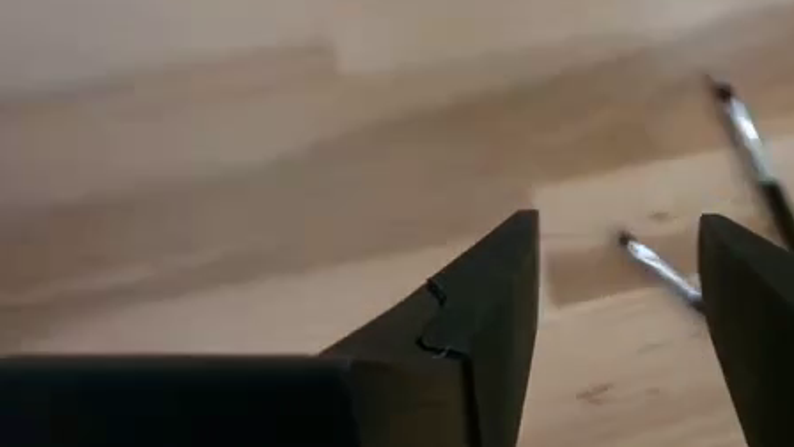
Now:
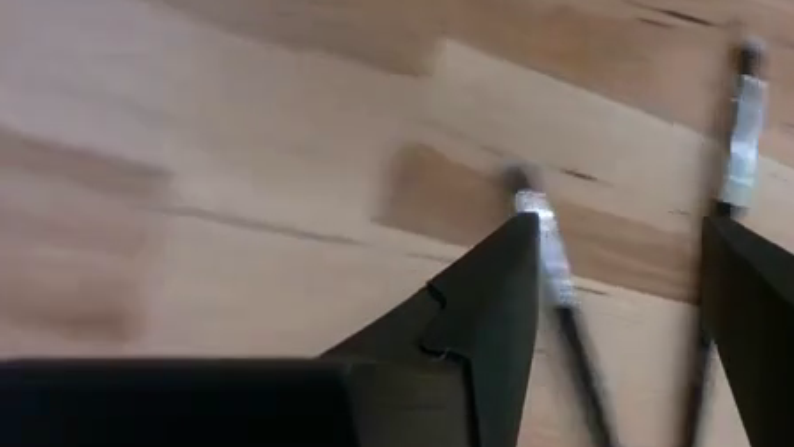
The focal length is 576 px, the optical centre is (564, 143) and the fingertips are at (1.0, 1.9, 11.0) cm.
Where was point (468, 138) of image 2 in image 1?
[581, 231]
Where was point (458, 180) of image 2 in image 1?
[589, 257]
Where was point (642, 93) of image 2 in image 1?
[670, 148]
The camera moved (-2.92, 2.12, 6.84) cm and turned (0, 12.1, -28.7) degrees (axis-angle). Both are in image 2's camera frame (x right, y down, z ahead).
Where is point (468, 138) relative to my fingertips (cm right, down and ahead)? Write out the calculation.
Match in image 1: (581, 231)
Lens distortion: small
Corrected for the turn = (581, 231) rotated by (0, -12.1, 28.7) degrees = (417, 200)
Disparity in y = 200 - 138 = 62 px
Pixels from centre = 200 - 143 = 57 px
Depth = (focal length · move down - pixels from centre · move ahead) / disparity = (576 · 2.12 - 57 · 6.84) / 62 = (1221.12 - 389.88) / 62 = 831.24 / 62 = 13.4 cm
Right of the camera = (x - centre x) · depth / focal length = (468 - 564) · 13.4 / 576 = -2.2 cm
Down from the camera = (y - centre y) · depth / focal length = (138 - 143) · 13.4 / 576 = -0.1 cm
From the fingertips = (right, down, depth) - fingertips = (-2.2, -0.1, 13.4) - (1.0, 1.9, 11.0) = (-3.2, -2.0, 2.4) cm
Would closing now pinch that exact spot? no
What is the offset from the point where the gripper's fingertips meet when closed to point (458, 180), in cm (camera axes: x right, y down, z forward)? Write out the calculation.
Match in image 1: (589, 257)
Lens distortion: small
Corrected for the turn = (589, 257) rotated by (0, -12.1, 28.7) degrees = (412, 227)
Disparity in y = 227 - 180 = 47 px
Pixels from centre = 227 - 143 = 84 px
Depth = (focal length · move down - pixels from centre · move ahead) / disparity = (576 · 2.12 - 84 · 6.84) / 47 = (1221.12 - 574.56) / 47 = 646.56 / 47 = 13.8 cm
Right of the camera = (x - centre x) · depth / focal length = (458 - 564) · 13.8 / 576 = -2.5 cm
Down from the camera = (y - centre y) · depth / focal length = (180 - 143) · 13.8 / 576 = 0.9 cm
From the fingertips = (right, down, depth) - fingertips = (-2.5, 0.9, 13.8) - (1.0, 1.9, 11.0) = (-3.5, -1.0, 2.8) cm
Would closing now pinch that exact spot? no
